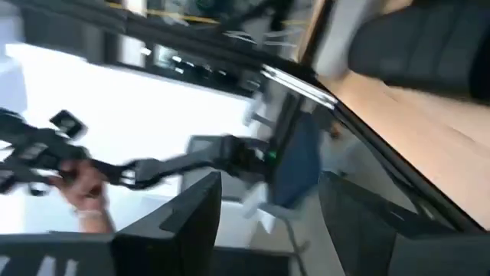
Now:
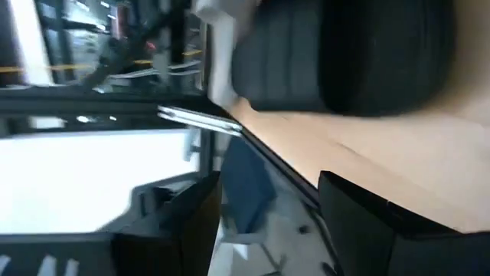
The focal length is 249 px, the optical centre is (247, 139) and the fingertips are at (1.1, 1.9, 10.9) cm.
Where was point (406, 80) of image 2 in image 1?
out of view
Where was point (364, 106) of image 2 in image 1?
out of view
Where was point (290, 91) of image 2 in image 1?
[437, 69]
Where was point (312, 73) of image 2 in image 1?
[468, 58]
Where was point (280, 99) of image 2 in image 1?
[422, 74]
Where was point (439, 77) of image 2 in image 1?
out of view
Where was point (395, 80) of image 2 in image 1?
out of view
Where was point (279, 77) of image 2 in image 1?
[428, 57]
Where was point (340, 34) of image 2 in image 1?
out of view
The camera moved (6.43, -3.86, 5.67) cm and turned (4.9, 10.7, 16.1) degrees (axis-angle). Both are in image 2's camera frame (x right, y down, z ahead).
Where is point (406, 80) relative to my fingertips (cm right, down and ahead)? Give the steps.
In image 1: out of view, so can't triangulate
Estimated depth ~ 13.5 cm
Right of the camera = (x - centre x) * depth / focal length = (406 - 247) * 13.5 / 249 = 8.6 cm
Down from the camera = (y - centre y) * depth / focal length = (80 - 139) * 13.5 / 249 = -3.2 cm
From the fingertips = (right, down, depth) - fingertips = (8.6, -3.2, 13.5) - (1.1, 1.9, 10.9) = (7.5, -5.1, 2.6) cm
Between the fingers? no
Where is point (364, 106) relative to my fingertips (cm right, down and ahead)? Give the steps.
In image 1: out of view, so can't triangulate
Estimated depth ~ 15.5 cm
Right of the camera = (x - centre x) * depth / focal length = (364 - 247) * 15.5 / 249 = 7.3 cm
Down from the camera = (y - centre y) * depth / focal length = (106 - 139) * 15.5 / 249 = -2.1 cm
From the fingertips = (right, down, depth) - fingertips = (7.3, -2.1, 15.5) - (1.1, 1.9, 10.9) = (6.2, -4.0, 4.6) cm
Between the fingers? no
